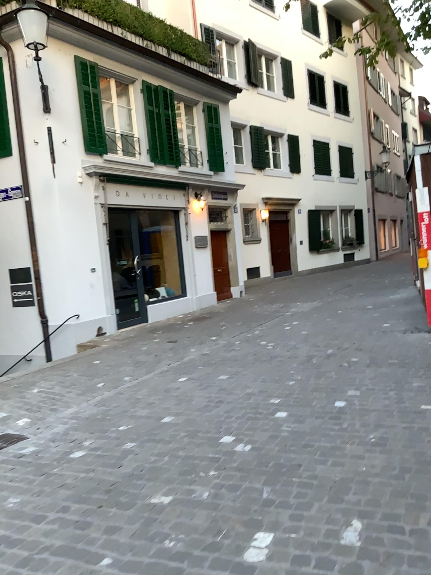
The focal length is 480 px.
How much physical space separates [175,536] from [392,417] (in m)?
1.96

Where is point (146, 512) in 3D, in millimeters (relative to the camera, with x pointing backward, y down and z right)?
(-2602, 1256, -373)

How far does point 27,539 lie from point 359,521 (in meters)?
1.69

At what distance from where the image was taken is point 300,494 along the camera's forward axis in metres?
2.61

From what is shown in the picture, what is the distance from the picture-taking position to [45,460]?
3553 millimetres

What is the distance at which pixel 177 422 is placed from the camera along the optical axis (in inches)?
161

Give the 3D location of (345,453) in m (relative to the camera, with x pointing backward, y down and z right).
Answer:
(-3.06, 1.10, 0.84)

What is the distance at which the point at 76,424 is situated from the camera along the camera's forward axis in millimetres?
4359

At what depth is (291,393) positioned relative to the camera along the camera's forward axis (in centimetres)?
442

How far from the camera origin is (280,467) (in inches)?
117

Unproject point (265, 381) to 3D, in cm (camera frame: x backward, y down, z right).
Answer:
(-489, 103, 52)

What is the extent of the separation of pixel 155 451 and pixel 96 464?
42cm

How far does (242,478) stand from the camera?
288cm

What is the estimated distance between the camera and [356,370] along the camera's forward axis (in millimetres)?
4824

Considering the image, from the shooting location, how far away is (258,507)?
2.52m
